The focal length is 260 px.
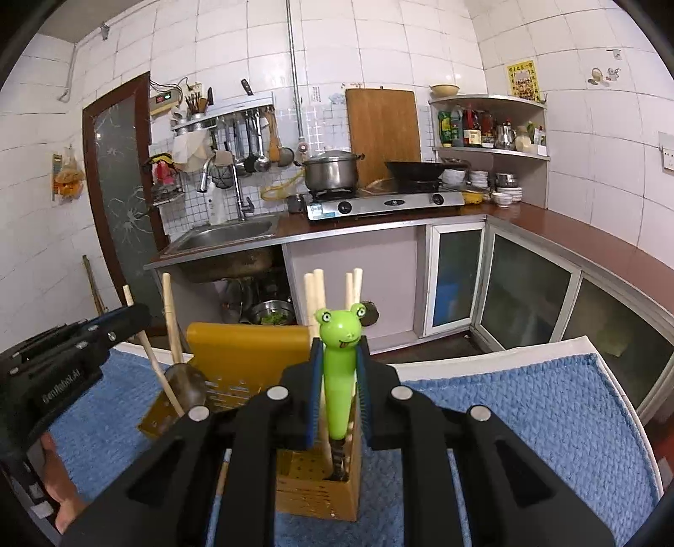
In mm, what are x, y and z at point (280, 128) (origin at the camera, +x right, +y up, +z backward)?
(-314, 815, -1241)

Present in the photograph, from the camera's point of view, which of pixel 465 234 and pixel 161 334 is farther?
pixel 161 334

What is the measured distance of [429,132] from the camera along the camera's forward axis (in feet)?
4.51

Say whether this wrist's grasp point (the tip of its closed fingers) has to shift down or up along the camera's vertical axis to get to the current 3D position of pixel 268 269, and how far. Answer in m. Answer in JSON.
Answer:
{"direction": "up", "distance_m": 0.065}

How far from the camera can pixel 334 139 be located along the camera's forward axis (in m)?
1.32

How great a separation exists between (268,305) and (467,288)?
3.292ft

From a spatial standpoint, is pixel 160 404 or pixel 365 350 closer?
pixel 365 350

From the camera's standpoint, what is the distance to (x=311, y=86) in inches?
45.94

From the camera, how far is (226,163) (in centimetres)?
109.2

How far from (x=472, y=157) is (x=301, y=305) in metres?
1.44

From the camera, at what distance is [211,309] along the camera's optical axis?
140.5 centimetres

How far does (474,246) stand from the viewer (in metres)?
1.09

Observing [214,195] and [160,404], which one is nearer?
[160,404]

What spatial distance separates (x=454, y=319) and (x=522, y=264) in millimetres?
501

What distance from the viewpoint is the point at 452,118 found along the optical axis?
4.097ft

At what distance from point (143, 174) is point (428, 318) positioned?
1.86m

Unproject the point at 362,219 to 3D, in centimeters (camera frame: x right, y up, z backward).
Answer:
(9.9, 22.3, -99.8)

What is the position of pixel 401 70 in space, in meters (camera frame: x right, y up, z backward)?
(0.394, 1.272, -1.183)

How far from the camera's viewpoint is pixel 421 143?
4.592 feet

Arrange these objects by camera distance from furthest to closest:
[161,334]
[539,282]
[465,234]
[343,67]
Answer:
[161,334], [343,67], [465,234], [539,282]

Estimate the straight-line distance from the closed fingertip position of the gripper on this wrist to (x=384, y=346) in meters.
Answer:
1.20

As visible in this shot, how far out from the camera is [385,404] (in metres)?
0.08

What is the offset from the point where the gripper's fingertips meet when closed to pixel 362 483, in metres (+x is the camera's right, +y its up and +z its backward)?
(0.023, -0.162, -0.061)

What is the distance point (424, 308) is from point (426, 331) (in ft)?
0.49

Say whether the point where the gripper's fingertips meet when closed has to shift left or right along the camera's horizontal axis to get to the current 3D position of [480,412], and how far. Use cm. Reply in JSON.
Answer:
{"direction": "right", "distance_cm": 4.3}

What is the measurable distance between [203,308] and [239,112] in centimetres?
109.9

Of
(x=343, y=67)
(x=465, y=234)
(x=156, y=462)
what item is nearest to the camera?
(x=156, y=462)
